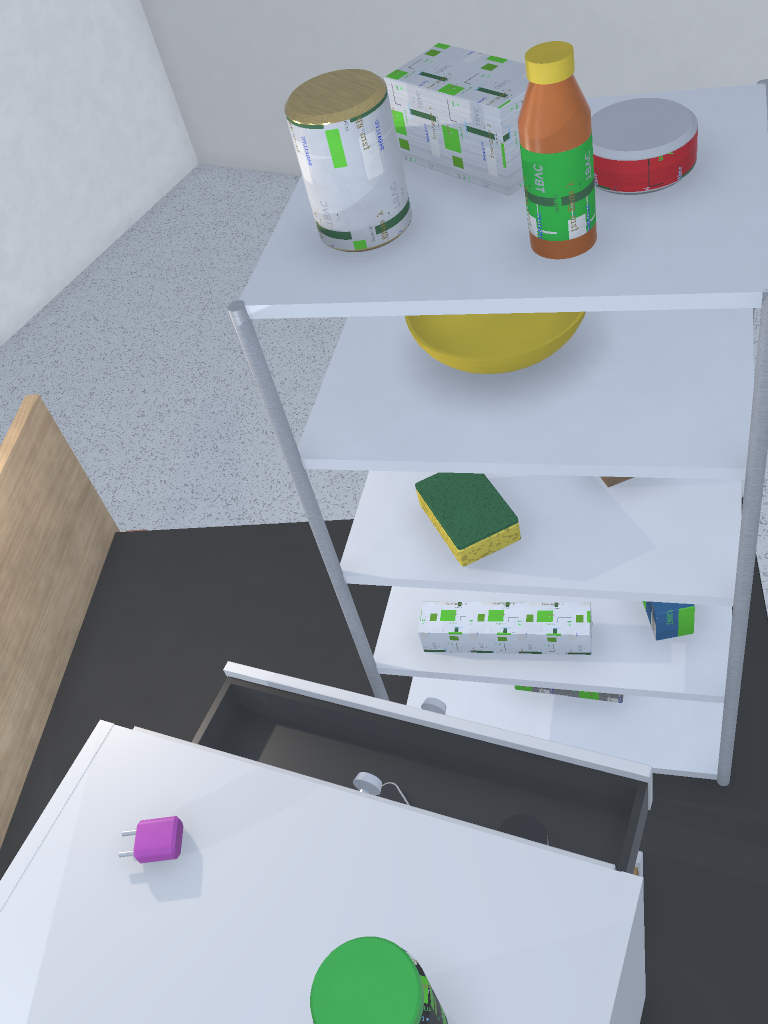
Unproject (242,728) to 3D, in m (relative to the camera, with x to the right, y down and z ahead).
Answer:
(-0.163, 0.249, 1.156)

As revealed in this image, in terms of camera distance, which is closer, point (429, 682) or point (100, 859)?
point (100, 859)

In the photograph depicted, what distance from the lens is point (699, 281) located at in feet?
2.168

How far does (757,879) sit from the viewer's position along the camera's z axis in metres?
1.041

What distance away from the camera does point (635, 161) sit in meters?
0.718

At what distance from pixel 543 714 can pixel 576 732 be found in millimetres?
45

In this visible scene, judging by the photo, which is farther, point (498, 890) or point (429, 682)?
point (429, 682)

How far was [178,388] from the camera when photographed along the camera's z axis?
3.209 meters

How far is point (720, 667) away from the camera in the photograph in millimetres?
1016

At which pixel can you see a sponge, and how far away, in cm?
[468, 514], 95.9 cm

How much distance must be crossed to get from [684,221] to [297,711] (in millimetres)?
668

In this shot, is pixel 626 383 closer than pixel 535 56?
No

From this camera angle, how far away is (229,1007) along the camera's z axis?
77.4cm

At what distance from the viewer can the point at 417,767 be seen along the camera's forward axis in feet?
3.541

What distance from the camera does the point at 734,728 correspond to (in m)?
1.026

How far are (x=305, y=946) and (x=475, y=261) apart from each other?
54.3 centimetres

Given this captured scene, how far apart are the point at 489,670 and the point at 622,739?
8.30 inches

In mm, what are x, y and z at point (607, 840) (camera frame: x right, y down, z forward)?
(219, 322, 986)
